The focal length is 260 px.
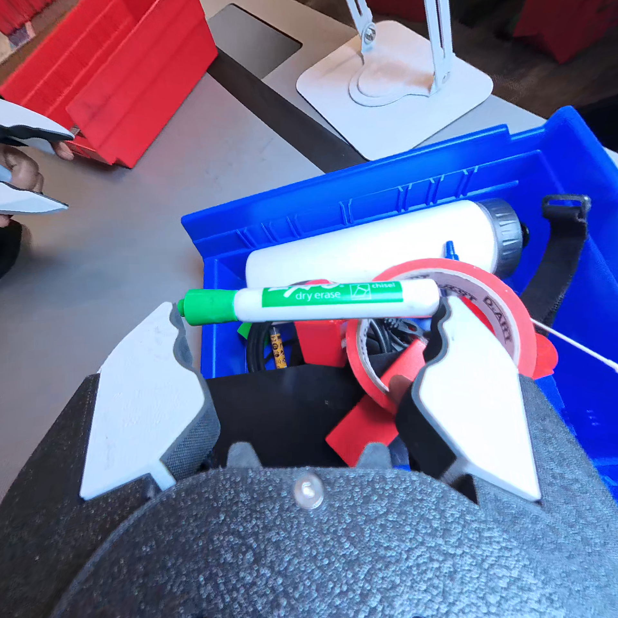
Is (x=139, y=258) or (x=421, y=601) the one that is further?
(x=139, y=258)

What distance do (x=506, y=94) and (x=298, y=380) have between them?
159.9 centimetres

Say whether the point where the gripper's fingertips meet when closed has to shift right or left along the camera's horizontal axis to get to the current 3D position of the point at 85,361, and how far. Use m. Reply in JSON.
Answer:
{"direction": "left", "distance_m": 0.281}

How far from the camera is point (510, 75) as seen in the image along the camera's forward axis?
1.14 metres

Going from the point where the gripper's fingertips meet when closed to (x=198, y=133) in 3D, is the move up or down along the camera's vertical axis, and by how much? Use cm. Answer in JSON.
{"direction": "up", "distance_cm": 26.9}

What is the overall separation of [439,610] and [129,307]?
1.291ft

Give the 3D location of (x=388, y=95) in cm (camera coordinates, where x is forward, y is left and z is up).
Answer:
(32.4, -10.0, 26.6)

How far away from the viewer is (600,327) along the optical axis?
158 mm

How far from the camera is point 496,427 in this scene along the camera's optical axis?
0.06m

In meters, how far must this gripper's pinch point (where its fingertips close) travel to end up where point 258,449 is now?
0.12

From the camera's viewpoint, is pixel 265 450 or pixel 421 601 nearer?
pixel 421 601

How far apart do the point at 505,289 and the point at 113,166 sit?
0.58 m

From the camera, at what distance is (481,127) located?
28.7cm

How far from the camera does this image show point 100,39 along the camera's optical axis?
464mm

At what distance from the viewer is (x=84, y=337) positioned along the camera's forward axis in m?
0.34

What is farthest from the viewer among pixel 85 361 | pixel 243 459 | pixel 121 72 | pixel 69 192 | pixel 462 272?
pixel 69 192

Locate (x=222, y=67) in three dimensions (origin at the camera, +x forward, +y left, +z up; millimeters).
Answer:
(450, 149, 418)

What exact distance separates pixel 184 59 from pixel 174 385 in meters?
0.57

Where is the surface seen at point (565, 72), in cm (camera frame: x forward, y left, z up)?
(107.8, -106.4, 98.3)

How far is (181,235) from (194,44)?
0.34 metres

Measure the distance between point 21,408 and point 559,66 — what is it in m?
1.98

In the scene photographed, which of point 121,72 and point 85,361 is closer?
point 85,361

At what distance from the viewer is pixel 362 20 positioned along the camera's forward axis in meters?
0.33

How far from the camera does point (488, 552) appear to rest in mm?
42

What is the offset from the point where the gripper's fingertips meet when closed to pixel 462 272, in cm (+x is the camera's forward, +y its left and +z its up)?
(0.3, -8.7, 1.2)

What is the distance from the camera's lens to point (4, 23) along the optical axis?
59.6 centimetres

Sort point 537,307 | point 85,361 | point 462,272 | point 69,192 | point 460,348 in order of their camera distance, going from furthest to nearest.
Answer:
point 69,192, point 85,361, point 537,307, point 462,272, point 460,348
